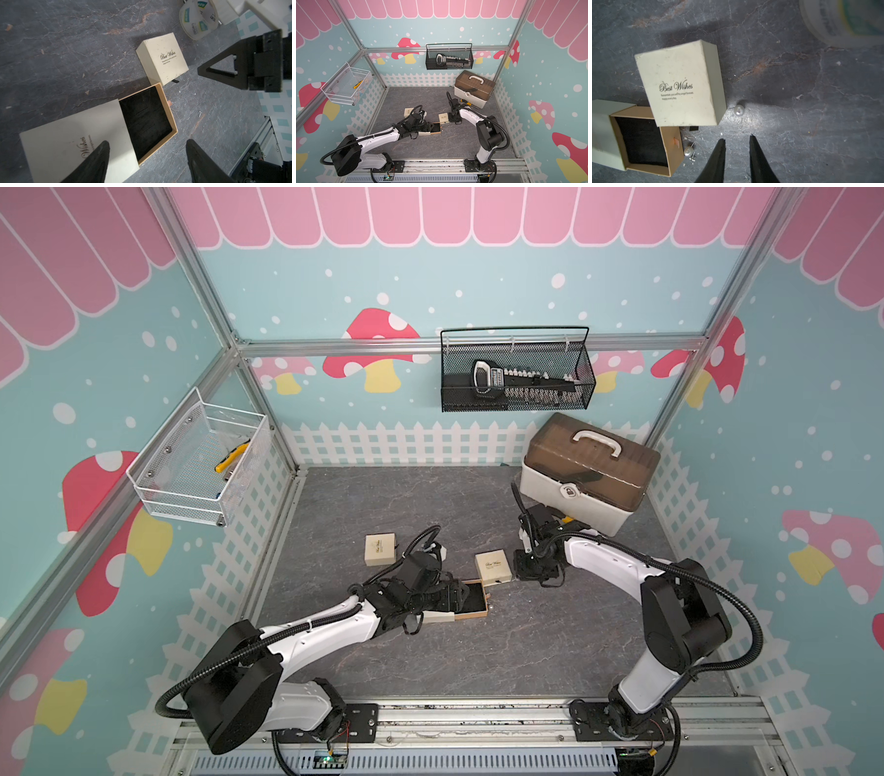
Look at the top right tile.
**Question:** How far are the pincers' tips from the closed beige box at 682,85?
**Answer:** approx. 7.7 centimeters

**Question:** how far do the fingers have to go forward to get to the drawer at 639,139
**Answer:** approx. 4.6 centimeters

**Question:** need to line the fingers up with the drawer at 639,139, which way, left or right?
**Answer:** left

